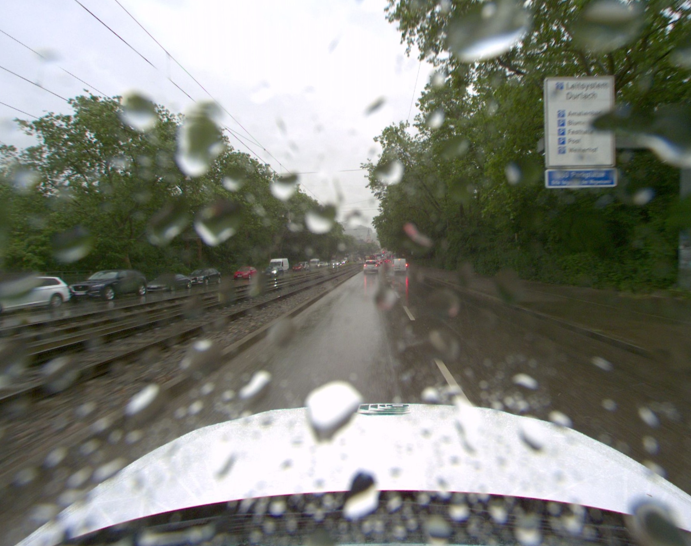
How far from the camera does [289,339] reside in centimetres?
754

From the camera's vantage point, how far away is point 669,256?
11.1 metres

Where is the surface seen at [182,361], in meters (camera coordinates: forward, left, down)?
(5.73, 2.35, 1.26)

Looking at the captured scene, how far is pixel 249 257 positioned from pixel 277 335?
58.4m

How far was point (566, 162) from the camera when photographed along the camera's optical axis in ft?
32.9

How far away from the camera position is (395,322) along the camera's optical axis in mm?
9037

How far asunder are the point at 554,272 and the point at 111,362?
703 inches

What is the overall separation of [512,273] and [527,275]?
104 inches

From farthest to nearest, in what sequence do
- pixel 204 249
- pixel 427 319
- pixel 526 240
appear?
pixel 204 249 → pixel 526 240 → pixel 427 319

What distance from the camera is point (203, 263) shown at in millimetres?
47402

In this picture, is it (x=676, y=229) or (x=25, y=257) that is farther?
(x=25, y=257)

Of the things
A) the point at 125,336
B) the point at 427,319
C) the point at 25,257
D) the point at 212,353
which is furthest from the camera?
the point at 25,257

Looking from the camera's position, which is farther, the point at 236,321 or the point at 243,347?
the point at 236,321

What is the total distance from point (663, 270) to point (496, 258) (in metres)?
15.8

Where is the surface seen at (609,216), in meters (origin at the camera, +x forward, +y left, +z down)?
(12.00, -8.87, -1.88)

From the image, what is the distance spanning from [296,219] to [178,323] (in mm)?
65788

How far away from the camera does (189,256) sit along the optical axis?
46.8 metres

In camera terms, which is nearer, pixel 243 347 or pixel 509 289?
pixel 243 347

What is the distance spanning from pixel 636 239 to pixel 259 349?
1287cm

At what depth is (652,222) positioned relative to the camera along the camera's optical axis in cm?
1162

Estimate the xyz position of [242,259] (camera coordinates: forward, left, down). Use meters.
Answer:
(59.66, 15.73, -2.20)

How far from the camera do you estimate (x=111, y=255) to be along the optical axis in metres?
31.3

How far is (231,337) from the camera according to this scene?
7.28m
